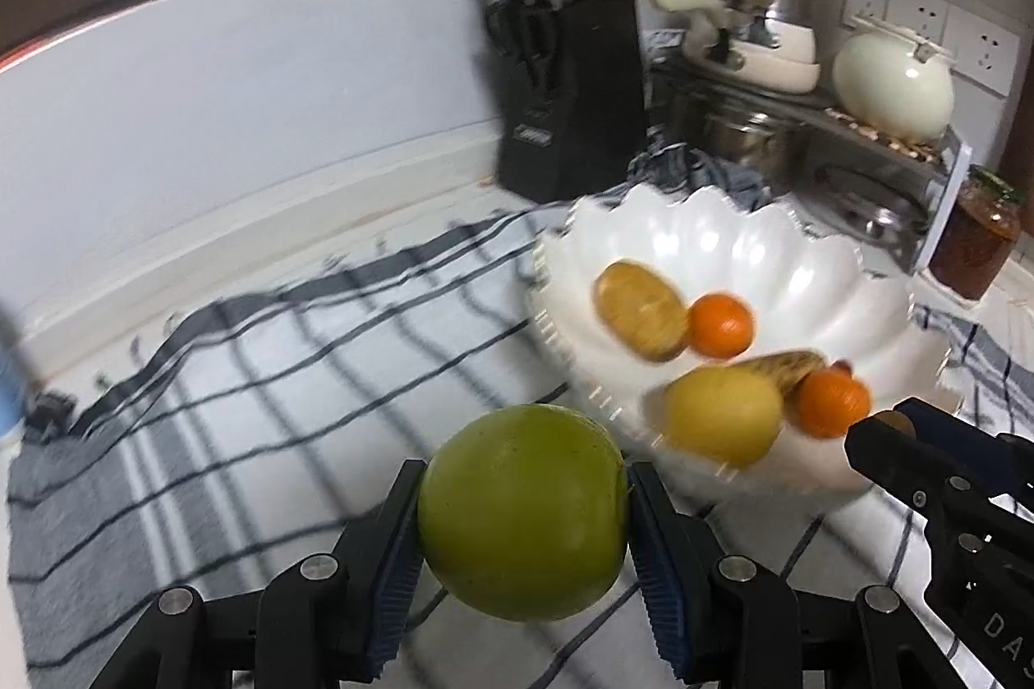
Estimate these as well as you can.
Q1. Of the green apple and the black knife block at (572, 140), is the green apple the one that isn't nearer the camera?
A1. No

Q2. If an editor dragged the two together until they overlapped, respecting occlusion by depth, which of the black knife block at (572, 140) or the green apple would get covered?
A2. The black knife block

